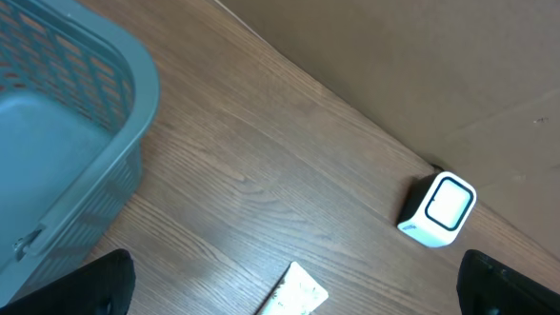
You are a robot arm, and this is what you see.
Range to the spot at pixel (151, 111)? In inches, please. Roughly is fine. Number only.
10
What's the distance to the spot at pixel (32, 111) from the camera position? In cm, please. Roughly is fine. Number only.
49
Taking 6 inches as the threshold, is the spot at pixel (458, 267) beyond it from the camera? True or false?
false
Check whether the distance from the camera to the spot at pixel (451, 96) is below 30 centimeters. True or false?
false
